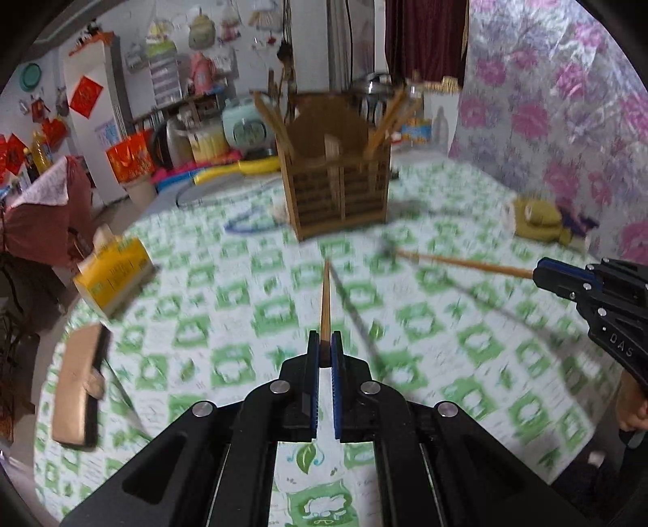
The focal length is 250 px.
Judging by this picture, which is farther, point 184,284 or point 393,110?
point 184,284

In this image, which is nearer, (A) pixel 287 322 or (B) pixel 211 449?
(B) pixel 211 449

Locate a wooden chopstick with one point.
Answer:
[325,300]

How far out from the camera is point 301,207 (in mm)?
322

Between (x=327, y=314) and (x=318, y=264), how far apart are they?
6.69 inches

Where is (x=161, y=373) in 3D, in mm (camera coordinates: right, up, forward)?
(-165, -98, 198)

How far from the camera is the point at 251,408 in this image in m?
0.065

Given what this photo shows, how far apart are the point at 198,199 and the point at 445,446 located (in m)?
0.638

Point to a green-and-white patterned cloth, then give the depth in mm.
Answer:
(251, 316), 254 mm

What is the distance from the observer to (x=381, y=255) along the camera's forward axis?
0.320m

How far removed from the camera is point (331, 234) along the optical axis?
362 millimetres

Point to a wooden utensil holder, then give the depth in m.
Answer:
(337,178), 0.311 m

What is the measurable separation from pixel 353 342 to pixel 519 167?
69.0cm

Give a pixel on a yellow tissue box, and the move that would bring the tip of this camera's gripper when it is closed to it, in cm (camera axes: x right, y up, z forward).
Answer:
(114, 276), offset (-29.2, 3.5, 12.2)

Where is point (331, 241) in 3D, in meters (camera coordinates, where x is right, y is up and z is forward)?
(0.008, 0.049, 0.349)

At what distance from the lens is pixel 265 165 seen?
23.93 inches

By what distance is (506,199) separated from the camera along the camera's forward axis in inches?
17.43

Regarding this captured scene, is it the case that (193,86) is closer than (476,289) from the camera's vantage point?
No

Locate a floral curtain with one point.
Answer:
(567, 101)

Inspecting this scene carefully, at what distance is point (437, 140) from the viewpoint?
2.738ft

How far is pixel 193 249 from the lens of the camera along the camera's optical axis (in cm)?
35.6

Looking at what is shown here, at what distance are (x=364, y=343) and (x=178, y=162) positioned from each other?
3.367ft
